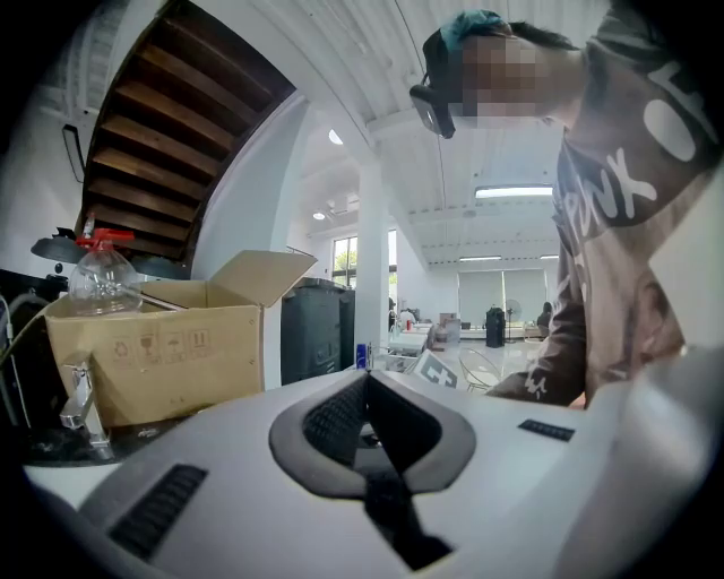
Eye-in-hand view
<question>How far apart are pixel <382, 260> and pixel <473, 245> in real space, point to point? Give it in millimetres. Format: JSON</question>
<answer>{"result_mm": 4108}</answer>
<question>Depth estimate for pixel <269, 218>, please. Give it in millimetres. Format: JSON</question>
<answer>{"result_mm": 783}</answer>
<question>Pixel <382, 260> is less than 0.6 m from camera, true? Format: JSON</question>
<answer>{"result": false}</answer>
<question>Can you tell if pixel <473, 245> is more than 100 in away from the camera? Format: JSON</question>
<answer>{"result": true}</answer>
